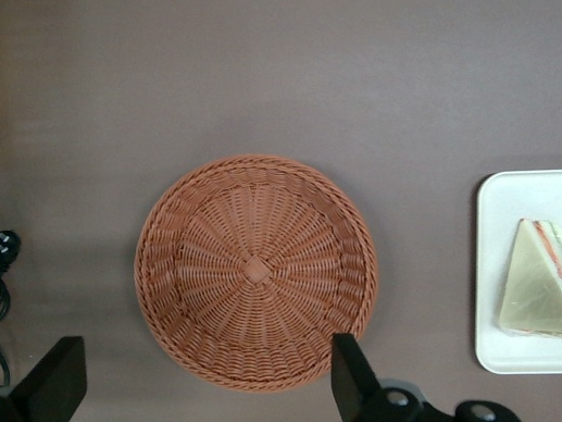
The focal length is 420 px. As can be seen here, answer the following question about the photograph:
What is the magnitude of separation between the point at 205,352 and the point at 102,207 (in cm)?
23.6

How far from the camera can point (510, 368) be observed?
569 mm

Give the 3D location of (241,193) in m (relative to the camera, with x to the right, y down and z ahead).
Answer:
(-0.050, -0.023, 0.537)

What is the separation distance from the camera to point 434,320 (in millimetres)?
570

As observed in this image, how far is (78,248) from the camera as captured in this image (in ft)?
1.847

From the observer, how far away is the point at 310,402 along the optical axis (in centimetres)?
58.6

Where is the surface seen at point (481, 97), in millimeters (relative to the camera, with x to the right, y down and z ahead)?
(250, -142, 533)

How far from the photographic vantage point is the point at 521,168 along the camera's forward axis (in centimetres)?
54.4

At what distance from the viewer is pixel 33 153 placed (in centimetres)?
54.8

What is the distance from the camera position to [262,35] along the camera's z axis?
0.526m

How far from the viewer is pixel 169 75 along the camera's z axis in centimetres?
53.3

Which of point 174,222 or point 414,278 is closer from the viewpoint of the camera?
point 174,222

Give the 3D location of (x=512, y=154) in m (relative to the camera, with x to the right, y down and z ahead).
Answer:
(0.292, -0.071, 0.541)

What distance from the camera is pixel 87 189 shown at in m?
0.553

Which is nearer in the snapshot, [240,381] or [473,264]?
[240,381]

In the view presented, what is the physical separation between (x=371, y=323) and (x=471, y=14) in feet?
1.348

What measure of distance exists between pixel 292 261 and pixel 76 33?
0.409m

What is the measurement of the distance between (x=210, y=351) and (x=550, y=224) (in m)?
0.463

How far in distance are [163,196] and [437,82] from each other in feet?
1.204

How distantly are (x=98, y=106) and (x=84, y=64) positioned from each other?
56mm

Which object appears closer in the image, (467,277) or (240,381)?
(240,381)
